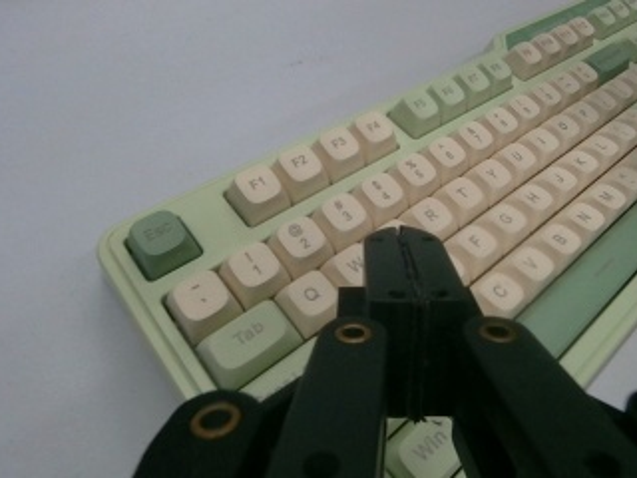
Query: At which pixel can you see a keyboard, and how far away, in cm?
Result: 488,188, 17.3 centimetres
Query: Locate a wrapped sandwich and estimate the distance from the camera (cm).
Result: I can't see the wrapped sandwich here.
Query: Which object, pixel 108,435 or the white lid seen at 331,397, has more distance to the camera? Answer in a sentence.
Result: I can't find the white lid in this picture.
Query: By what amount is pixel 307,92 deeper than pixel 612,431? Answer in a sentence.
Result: Along the optical axis, pixel 307,92 is offset behind pixel 612,431 by 21.2 centimetres.
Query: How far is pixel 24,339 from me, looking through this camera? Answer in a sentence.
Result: The distance from the camera to pixel 24,339 is 16.2 centimetres.
